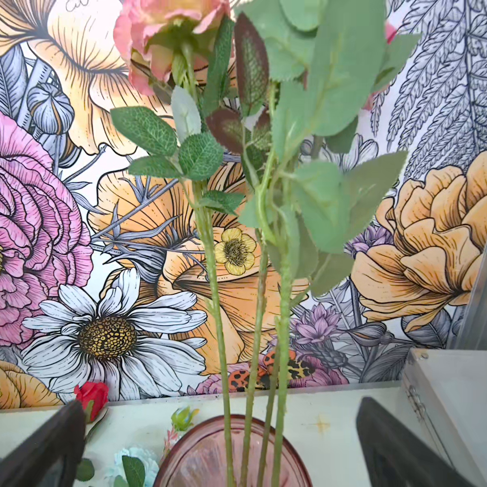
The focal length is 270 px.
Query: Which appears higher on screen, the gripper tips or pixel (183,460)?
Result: the gripper tips
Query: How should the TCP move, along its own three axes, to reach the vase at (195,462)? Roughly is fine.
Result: 2 centimeters left, 12 centimeters down and 5 centimeters forward
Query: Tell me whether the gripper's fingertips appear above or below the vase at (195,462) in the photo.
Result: above
